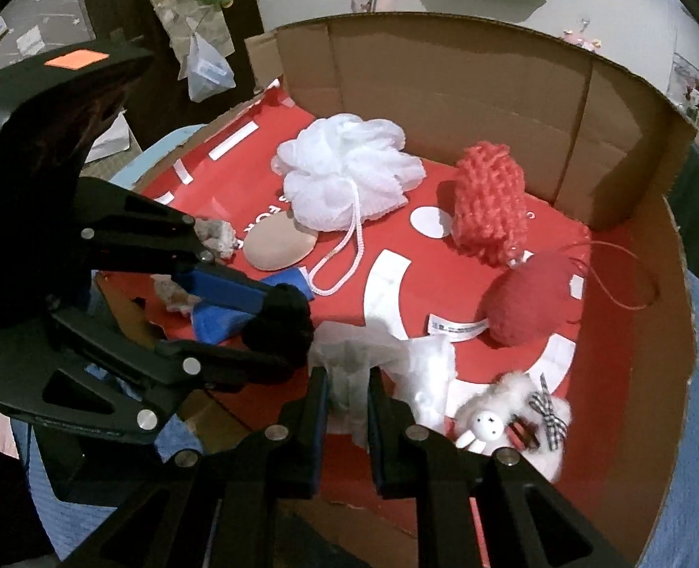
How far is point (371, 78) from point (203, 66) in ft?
3.627

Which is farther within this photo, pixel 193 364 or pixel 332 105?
pixel 332 105

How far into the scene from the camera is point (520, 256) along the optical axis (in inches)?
6.18

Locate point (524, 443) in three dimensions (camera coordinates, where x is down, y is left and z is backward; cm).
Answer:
(7.1, -8.1, -10.5)

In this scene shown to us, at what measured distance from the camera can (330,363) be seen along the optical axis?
123 mm

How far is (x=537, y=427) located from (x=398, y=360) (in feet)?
0.249

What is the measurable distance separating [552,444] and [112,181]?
66.1 centimetres

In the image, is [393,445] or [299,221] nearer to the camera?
[393,445]

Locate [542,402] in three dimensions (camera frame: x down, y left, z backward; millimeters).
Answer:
(54, -92, -111)

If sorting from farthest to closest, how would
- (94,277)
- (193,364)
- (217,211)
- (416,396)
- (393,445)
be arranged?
(217,211) > (94,277) > (416,396) > (193,364) > (393,445)

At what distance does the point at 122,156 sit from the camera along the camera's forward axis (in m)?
0.811

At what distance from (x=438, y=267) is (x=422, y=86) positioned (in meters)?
0.149

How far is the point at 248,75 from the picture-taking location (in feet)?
3.785

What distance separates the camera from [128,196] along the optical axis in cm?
11.8

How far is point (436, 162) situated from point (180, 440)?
0.290 meters

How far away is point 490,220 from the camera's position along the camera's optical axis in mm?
152

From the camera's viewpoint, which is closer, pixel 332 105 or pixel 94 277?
pixel 94 277

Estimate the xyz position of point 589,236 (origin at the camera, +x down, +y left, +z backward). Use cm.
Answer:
(-4.2, -19.3, -18.1)

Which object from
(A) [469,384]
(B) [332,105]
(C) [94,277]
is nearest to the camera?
(A) [469,384]

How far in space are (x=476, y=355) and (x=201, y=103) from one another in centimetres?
143.8

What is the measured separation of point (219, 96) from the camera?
1099mm

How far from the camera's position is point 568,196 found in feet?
0.599

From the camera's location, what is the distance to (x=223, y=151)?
0.242m
